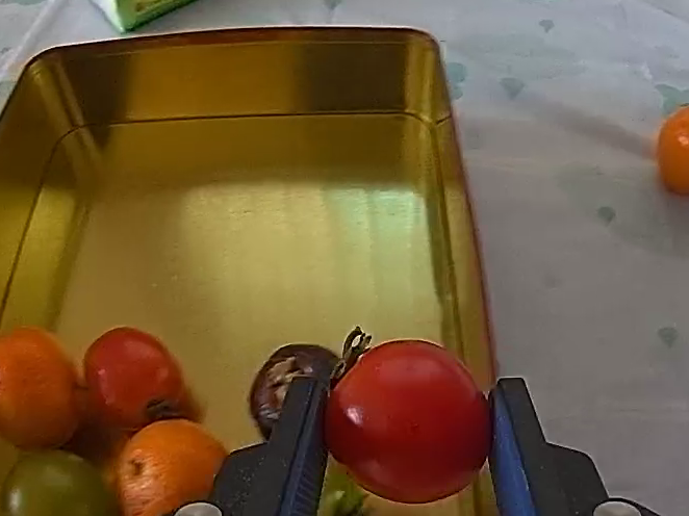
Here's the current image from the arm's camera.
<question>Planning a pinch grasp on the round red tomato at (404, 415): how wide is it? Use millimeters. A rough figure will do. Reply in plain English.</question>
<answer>The physical width of the round red tomato at (404, 415) comes out to 30 millimetres.</answer>
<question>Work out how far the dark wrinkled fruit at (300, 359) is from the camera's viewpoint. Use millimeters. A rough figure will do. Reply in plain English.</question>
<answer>Seen from the camera, the dark wrinkled fruit at (300, 359) lies at a depth of 191 millimetres.</answer>
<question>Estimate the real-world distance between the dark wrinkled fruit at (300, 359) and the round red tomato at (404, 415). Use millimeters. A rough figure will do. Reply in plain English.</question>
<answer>The distance of the dark wrinkled fruit at (300, 359) from the round red tomato at (404, 415) is about 89 millimetres.</answer>
